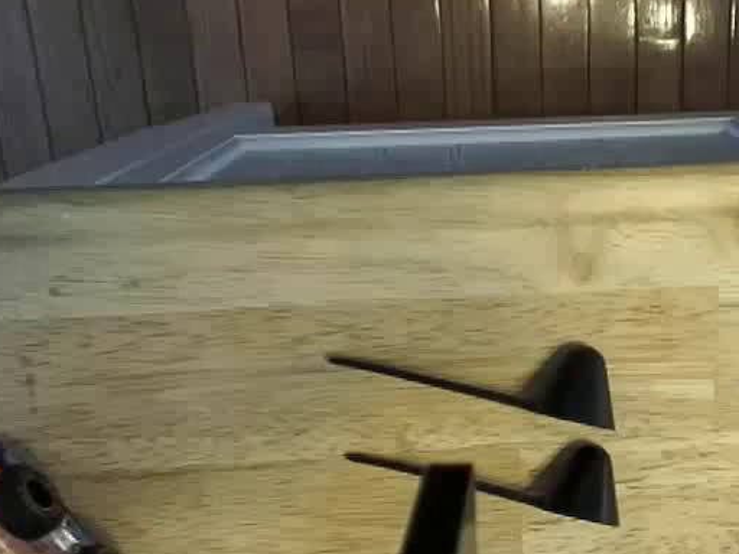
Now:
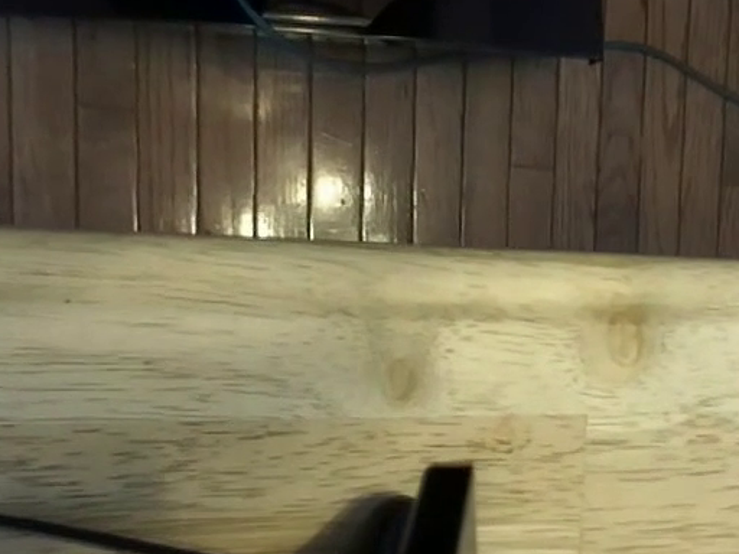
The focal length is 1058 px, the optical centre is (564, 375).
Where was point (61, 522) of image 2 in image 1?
[376, 361]
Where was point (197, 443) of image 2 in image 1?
[452, 312]
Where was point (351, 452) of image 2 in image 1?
[550, 315]
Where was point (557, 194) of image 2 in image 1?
out of view
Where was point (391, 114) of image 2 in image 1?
out of view
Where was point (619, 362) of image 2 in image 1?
out of view
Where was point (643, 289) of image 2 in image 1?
out of view
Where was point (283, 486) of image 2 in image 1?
[507, 338]
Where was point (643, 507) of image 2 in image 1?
out of view
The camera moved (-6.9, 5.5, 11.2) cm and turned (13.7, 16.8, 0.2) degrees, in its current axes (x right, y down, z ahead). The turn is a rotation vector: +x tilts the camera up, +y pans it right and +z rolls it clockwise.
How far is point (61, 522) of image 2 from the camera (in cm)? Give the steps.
Same point in image 1: (376, 361)
Lens distortion: small
Without the rotation = (376, 361) rotated by (-13.7, -16.8, -0.2) degrees = (16, 634)
Parallax in y = 634 - 522 = 112 px
Pixels from centre = 634 - 375 = 259 px
Depth = (focal length * move down - pixels from centre * move ahead) / parallax = (1058 * 5.5 - 259 * 11.2) / 112 = (5819 - 2900.8) / 112 = 2918.2 / 112 = 26.1 cm
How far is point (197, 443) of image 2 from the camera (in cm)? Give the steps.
Same point in image 1: (452, 312)
Lens distortion: small
Without the rotation = (452, 312) rotated by (-13.7, -16.8, -0.2) degrees = (113, 575)
Parallax in y = 575 - 443 = 132 px
Pixels from centre = 575 - 375 = 200 px
Depth = (focal length * move down - pixels from centre * move ahead) / parallax = (1058 * 5.5 - 200 * 11.2) / 132 = (5819 - 2240) / 132 = 3579 / 132 = 27.1 cm
